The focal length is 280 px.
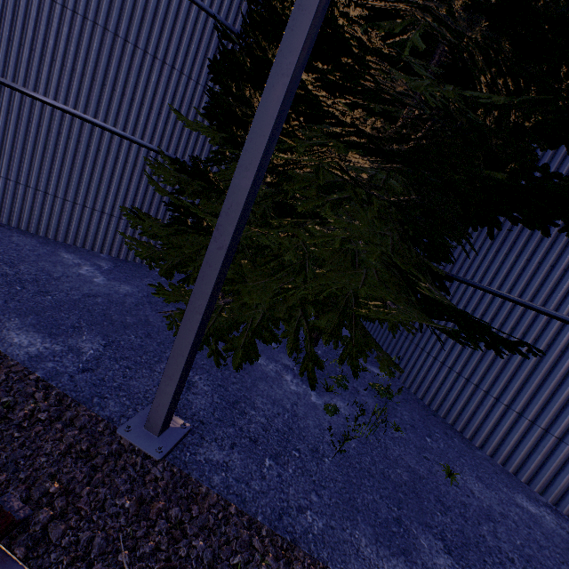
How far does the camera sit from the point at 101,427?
8.78 ft

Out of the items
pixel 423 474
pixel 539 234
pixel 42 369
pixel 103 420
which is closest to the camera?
pixel 103 420

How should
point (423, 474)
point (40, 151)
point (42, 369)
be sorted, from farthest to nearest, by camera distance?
point (40, 151) > point (423, 474) > point (42, 369)

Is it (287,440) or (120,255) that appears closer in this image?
(287,440)

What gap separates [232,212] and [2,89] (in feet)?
23.0

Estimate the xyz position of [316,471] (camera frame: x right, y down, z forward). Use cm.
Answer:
(36, 216, 329)

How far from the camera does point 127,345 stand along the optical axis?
160 inches

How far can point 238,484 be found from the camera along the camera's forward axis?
2.76 meters

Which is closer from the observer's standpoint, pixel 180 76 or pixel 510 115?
pixel 510 115

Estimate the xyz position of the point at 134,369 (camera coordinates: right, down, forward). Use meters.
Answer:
(-1.93, 1.09, 3.67)

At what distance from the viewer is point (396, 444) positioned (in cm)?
442

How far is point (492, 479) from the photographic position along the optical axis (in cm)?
459

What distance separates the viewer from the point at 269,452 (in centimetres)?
328

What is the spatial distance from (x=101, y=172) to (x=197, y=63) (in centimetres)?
327

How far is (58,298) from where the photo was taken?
14.7 feet

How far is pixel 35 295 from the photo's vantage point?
169 inches

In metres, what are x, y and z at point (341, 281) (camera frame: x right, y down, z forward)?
(0.88, -0.05, 4.37)

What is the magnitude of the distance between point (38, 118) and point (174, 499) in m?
7.58

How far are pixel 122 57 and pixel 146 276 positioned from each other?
4.61 meters

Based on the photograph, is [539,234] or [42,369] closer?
[42,369]

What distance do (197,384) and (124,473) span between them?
1565 millimetres

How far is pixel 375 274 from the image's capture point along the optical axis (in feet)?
15.8

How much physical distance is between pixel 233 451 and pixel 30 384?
2125 mm
